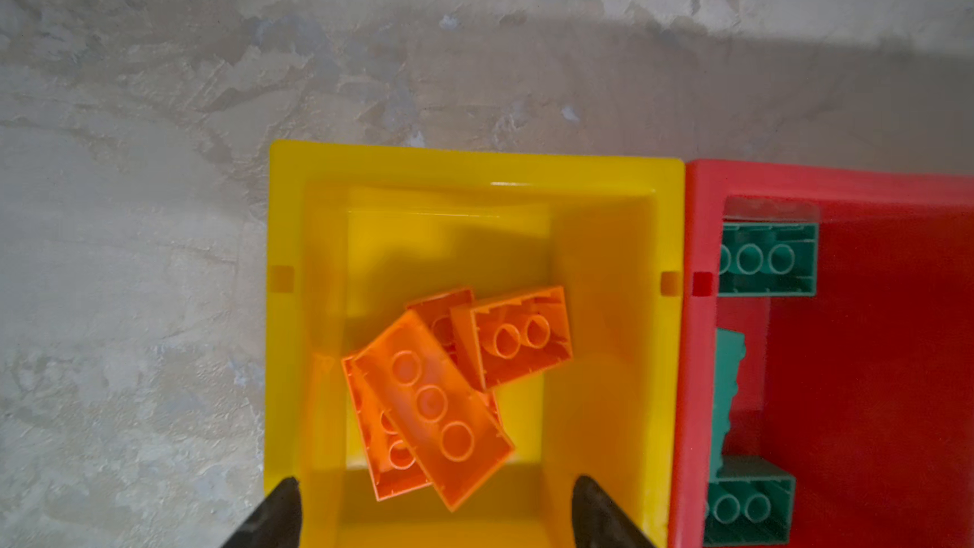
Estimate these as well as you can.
> distance left right from fingers to the red container at pixel (x=865, y=404)? Give it in cm.
17.9 centimetres to the right
> distance gripper fingertips→the yellow bin at pixel (x=390, y=225)? Give it in cm.
11.4 centimetres
> Sighting down the gripper, is the small orange studded plastic brick at pixel (x=458, y=441) within 1.3 centimetres of that line? Yes or no?
no
> Estimate how much forward motion is left before the fingertips come level with the small orange studded plastic brick at pixel (x=458, y=441). Give it in cm.
4.2 centimetres
> Quick one: depth of the red container at pixel (x=865, y=404)? Give it in cm.
15.6 centimetres
